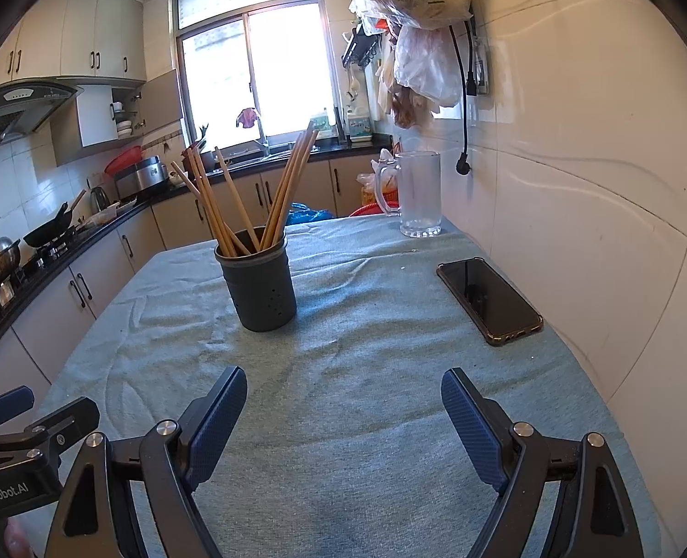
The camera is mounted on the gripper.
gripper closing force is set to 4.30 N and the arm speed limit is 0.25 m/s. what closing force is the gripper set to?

the gripper closing force is set to 4.30 N.

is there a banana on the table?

no, there isn't one.

Could you estimate how far the point at (169,300) is from the camera? Use metres. Digits only.

0.408

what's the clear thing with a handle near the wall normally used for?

it's a mug, normally used for drinking.

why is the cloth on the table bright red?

it isn't red, the tablecloth is a dusty blue.

What's the as-the-crow-flies distance from the wooden chopsticks at (285,191) to the black smartphone at (489,299)? Use metres. Digits only.

0.268

